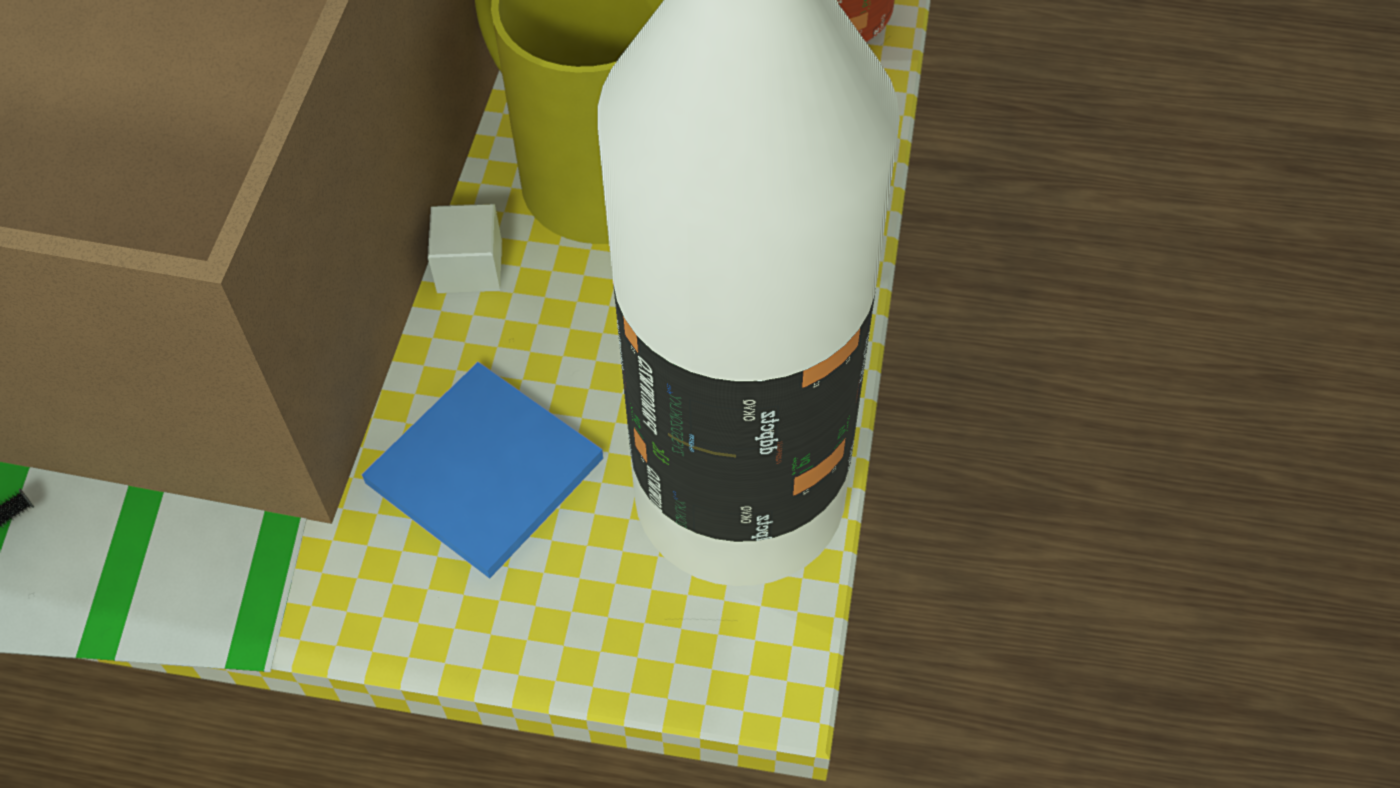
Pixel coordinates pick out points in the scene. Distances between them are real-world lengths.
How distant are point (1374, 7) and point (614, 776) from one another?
1.20 m

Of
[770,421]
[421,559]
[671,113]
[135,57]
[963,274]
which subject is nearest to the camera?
[671,113]

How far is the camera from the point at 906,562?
1.40 metres

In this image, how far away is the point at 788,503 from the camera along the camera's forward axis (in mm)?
580

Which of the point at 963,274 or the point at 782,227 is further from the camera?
the point at 963,274

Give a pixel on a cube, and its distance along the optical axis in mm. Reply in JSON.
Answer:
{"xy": [465, 248], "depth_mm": 689}

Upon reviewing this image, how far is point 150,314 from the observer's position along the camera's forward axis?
0.53 m

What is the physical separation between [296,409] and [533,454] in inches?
4.26

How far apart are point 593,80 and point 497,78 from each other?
0.16m

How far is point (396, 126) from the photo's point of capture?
2.120ft

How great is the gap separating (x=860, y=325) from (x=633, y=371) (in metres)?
0.08

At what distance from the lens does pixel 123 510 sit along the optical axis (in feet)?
2.15

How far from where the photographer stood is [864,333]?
1.716 ft

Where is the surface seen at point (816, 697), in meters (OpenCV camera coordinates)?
(0.045, 0.117, 0.609)

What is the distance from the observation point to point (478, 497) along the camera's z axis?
64.7cm

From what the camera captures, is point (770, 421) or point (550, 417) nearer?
point (770, 421)

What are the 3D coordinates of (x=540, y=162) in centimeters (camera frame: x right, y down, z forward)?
(-7.0, -10.1, 68.8)

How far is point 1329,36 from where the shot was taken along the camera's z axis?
1726 mm
